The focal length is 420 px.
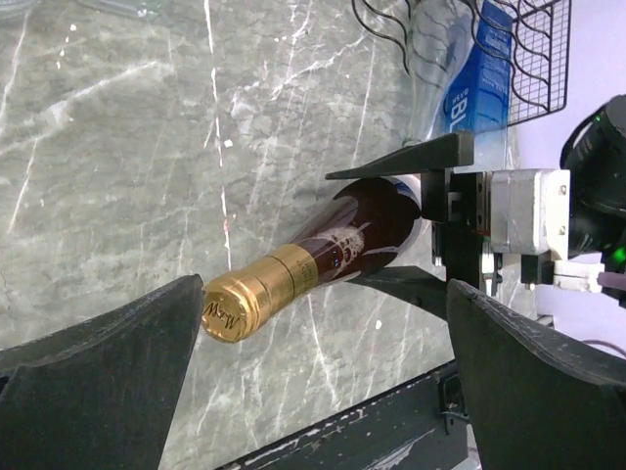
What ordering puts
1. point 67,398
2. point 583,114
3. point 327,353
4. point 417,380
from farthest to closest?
1. point 583,114
2. point 417,380
3. point 327,353
4. point 67,398

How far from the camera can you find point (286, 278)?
0.213m

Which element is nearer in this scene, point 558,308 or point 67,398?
point 67,398

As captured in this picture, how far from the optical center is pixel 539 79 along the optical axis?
53.8cm

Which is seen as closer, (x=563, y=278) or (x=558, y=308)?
(x=563, y=278)

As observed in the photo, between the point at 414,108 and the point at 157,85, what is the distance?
0.954 feet

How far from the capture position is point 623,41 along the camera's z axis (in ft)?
2.151

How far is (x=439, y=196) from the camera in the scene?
31.0cm

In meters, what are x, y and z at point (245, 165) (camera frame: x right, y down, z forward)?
(-0.057, -0.059, 0.368)

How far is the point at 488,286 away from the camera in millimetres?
258

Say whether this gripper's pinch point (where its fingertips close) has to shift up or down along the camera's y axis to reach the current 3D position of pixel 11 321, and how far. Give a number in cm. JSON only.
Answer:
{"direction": "down", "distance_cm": 3.2}

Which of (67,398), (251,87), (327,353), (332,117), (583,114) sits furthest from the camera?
(583,114)

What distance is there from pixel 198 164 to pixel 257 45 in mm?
132

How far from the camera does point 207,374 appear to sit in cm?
32.9

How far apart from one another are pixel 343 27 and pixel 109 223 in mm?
328

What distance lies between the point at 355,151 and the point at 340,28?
0.136m

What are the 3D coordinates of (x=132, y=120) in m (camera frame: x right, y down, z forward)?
(-0.129, -0.082, 0.311)

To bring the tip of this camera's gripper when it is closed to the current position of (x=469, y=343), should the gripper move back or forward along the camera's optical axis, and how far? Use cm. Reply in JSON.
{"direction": "back", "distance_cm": 3.0}

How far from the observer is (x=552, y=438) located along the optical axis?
0.238 ft

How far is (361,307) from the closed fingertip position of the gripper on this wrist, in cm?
30.3

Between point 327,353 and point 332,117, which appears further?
point 332,117

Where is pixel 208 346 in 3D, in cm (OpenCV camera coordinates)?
(-8.0, 8.6, 33.2)

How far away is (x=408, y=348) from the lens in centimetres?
48.6

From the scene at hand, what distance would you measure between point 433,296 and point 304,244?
0.329 ft

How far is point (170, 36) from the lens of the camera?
335 millimetres

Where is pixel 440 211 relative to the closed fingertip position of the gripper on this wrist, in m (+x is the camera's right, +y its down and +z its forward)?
(0.091, -0.035, 0.160)

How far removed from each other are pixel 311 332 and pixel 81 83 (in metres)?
0.268
